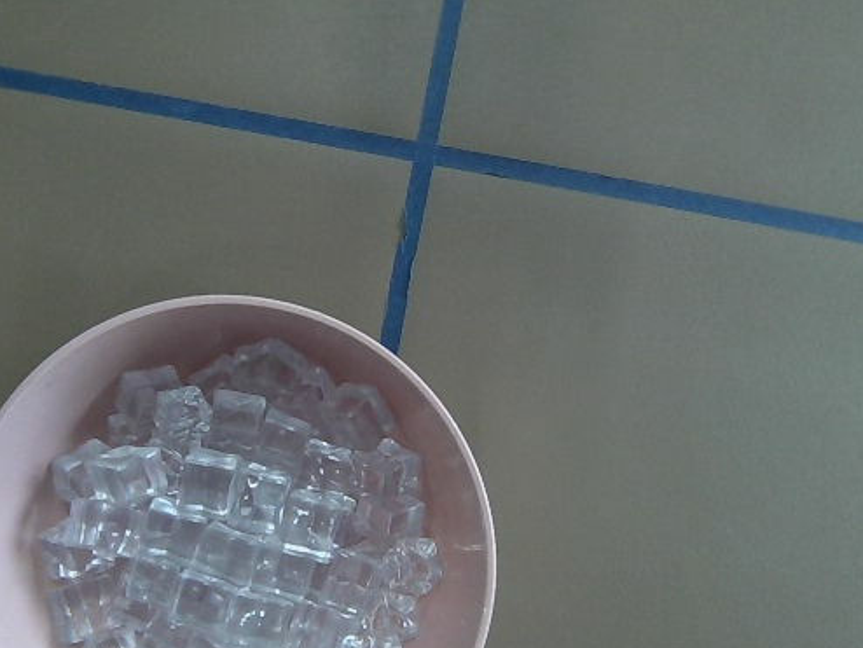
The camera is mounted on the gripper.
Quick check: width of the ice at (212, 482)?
~1.0 inches
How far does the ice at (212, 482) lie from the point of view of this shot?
~13.2 inches
